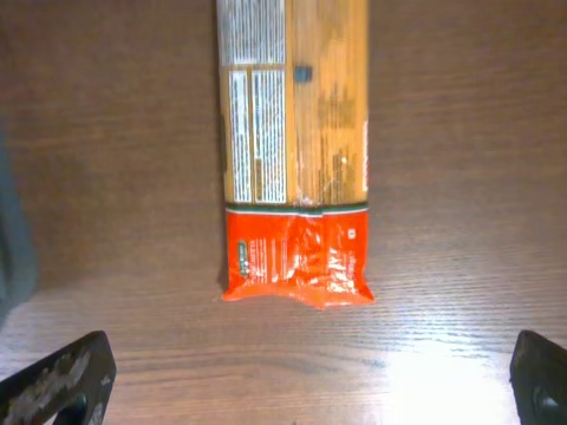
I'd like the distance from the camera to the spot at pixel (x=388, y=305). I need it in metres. Approximately 0.265 m.
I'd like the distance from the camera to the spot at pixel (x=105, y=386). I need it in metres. Approximately 0.095 m.
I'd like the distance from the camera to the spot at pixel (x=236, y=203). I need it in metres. Approximately 0.234 m.
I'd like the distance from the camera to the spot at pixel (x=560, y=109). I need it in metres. Approximately 0.231 m.
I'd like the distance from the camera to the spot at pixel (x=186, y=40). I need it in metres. Approximately 0.244 m.
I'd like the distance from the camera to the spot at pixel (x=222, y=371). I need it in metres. Approximately 0.285 m.
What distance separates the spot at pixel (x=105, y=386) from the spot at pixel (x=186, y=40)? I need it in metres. Close to 0.211 m.
